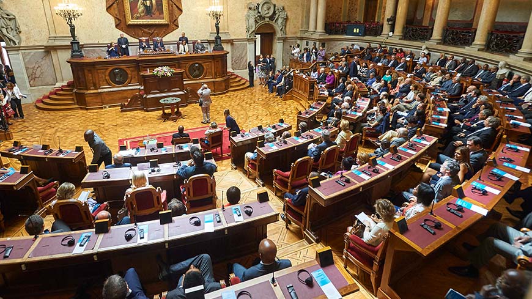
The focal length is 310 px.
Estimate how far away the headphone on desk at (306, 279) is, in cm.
284.4
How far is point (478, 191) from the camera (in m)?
4.094
